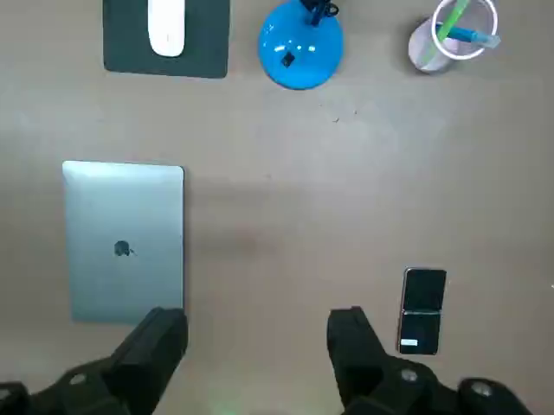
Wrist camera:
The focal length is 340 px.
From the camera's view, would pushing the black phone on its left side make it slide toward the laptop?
no
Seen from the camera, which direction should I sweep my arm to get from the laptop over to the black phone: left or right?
right
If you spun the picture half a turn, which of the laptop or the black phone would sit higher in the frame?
the black phone
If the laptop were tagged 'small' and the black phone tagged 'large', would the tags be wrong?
yes
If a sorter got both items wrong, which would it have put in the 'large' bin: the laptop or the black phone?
the black phone
